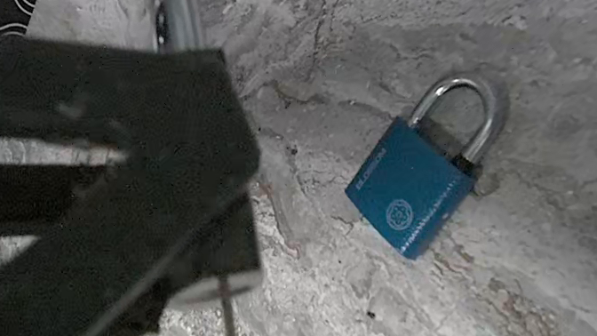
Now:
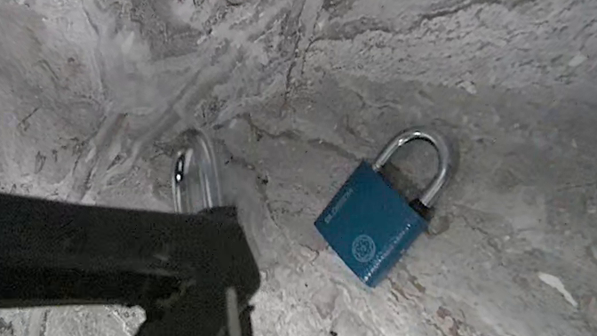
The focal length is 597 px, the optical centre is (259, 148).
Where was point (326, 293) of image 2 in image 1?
[362, 270]
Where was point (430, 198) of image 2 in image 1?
[475, 153]
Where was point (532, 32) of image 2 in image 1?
out of view
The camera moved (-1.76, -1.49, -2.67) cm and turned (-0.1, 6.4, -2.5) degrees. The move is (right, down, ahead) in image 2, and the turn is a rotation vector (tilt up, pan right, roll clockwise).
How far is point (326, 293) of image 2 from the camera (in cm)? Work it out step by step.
Same point in image 1: (362, 270)
Lens distortion: small, but non-square pixels can throw off triangulation
Estimated depth ≈ 26.1 cm
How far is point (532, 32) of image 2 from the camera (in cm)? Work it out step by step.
Same point in image 1: out of view, so can't triangulate
Estimated depth ≈ 23.5 cm
